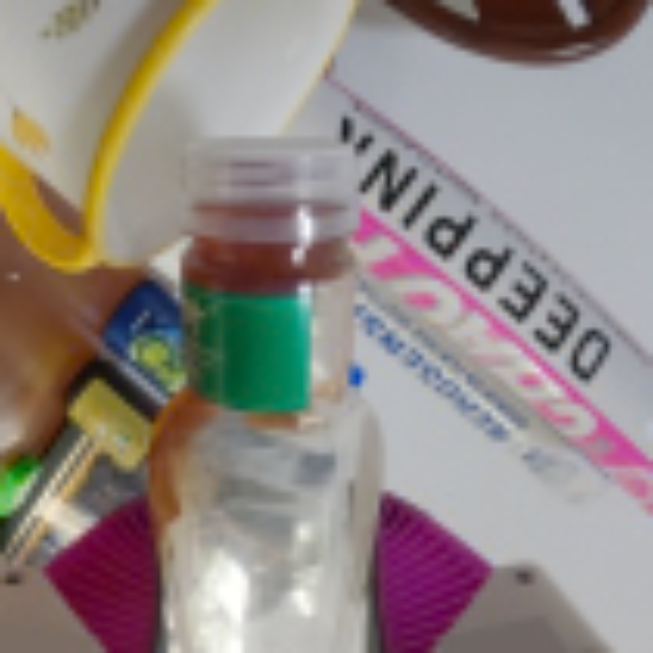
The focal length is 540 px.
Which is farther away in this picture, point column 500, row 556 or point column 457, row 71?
point column 500, row 556
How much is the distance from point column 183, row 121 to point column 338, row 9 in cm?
Roughly 5.8cm in a straight line.
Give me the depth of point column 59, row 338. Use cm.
Maybe 38.3cm.
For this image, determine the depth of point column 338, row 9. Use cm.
About 12.9cm from the camera.
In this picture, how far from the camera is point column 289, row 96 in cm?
It's roughly 15.5cm from the lens.
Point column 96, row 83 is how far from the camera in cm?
That's 7.8cm.
